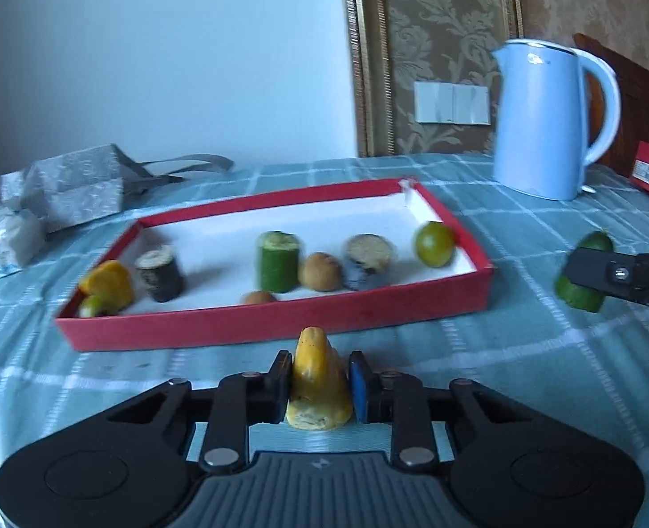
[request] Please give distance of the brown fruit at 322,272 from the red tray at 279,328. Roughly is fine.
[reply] 0.06 meters
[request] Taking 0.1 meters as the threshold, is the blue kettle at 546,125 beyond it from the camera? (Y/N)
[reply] Y
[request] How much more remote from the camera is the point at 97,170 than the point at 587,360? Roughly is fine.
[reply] 0.27 meters
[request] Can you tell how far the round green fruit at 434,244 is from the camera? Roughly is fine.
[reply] 0.24 meters
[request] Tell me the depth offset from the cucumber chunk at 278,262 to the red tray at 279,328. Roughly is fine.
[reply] -0.04 meters
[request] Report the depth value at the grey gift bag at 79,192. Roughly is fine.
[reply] 0.44 meters
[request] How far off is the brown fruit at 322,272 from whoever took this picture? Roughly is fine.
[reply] 0.23 meters
